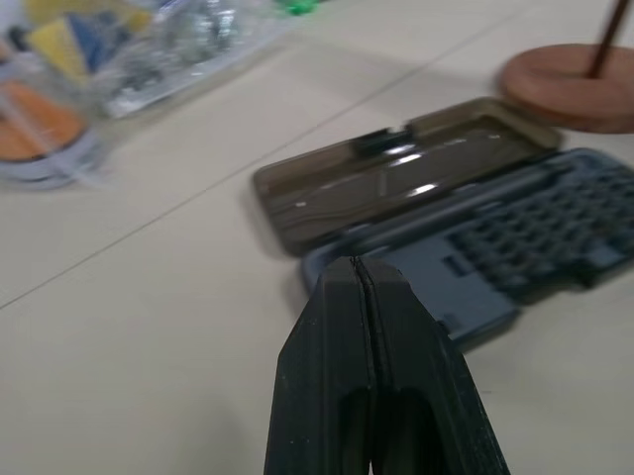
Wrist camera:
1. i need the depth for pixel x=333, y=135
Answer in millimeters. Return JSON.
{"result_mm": 321}
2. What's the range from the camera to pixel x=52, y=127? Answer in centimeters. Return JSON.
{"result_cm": 29.2}
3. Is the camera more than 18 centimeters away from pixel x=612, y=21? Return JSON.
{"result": true}
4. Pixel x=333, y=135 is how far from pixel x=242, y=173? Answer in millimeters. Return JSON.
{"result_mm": 82}
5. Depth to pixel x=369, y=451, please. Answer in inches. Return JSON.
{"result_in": 2.5}
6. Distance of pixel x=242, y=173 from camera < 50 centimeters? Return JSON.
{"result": true}
